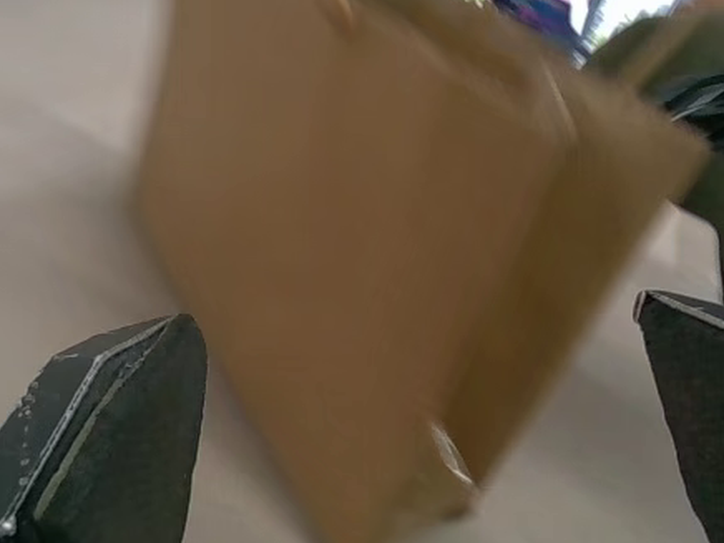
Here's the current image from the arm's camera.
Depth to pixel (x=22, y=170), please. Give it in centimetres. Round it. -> 28
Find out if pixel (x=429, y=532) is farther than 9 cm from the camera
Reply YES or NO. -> YES
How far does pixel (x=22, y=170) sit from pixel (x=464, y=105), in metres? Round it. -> 0.22
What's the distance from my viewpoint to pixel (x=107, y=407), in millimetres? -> 65
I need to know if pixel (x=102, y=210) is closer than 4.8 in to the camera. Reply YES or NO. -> NO
